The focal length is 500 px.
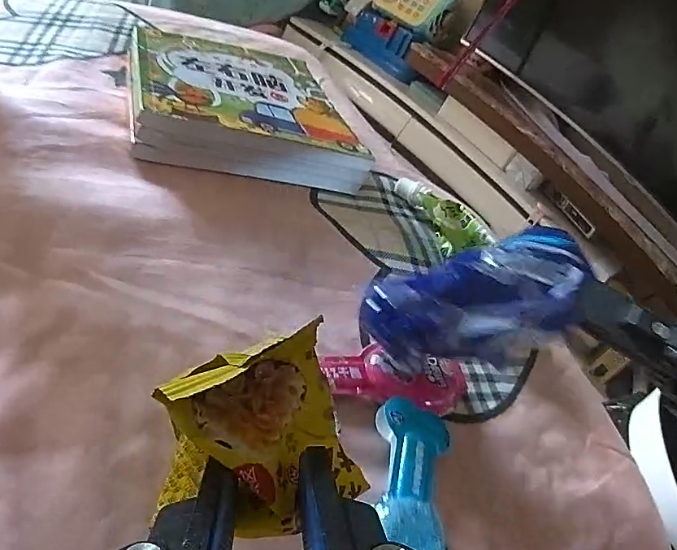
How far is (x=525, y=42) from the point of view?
1.236 m

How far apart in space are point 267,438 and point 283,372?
17 mm

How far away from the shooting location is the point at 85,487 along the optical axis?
0.135 meters

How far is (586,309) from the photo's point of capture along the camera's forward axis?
190 millimetres

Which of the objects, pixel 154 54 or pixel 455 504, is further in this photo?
pixel 154 54

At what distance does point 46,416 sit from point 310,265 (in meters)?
0.158

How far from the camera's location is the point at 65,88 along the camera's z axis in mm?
293

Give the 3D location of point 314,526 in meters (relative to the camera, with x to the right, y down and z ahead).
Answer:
(-0.003, 0.046, 0.083)

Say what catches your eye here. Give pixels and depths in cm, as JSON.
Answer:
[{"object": "yellow snack wrapper", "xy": [254, 417], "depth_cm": 10.8}, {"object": "pink wrapper", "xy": [395, 375], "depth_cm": 22.0}, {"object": "light blue wrapper", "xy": [412, 477], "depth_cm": 18.5}]

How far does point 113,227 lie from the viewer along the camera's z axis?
0.221 m

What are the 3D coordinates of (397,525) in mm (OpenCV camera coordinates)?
(24, 88, 164)

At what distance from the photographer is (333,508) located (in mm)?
89

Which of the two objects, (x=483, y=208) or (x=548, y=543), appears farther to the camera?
(x=483, y=208)

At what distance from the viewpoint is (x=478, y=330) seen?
196mm

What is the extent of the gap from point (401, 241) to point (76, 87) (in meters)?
0.247

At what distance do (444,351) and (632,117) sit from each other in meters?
1.216

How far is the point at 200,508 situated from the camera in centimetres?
8.5

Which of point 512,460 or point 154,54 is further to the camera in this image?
point 154,54
